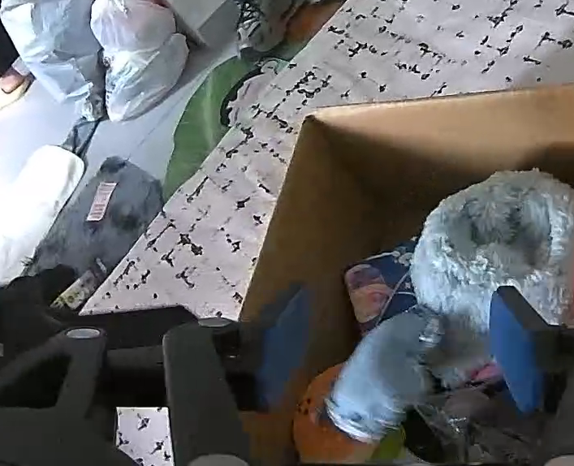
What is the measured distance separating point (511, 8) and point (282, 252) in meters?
0.253

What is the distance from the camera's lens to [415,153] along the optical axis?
0.302 metres

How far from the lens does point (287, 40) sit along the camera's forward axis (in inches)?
50.99

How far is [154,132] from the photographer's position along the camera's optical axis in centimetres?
139.3

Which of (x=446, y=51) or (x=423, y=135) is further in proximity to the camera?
(x=446, y=51)

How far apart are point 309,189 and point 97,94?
1347 millimetres

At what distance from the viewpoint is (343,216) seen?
0.328m

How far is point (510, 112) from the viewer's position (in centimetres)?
25.1

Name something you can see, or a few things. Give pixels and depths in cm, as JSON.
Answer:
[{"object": "blue denim toy", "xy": [385, 374], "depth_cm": 23.1}]

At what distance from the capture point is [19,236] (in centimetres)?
150.5

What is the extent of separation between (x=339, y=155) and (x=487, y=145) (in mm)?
83

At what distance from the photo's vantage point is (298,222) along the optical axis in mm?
299

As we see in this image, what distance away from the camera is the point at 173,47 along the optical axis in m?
1.385

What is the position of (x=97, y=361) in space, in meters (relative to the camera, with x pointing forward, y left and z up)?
(0.087, 0.029, -0.020)

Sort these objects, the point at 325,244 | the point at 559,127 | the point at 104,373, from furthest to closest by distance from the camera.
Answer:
the point at 325,244, the point at 559,127, the point at 104,373

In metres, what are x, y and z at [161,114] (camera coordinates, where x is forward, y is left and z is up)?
(1.411, 0.303, 0.272)

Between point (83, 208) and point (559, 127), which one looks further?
point (83, 208)

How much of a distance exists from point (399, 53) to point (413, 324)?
251mm
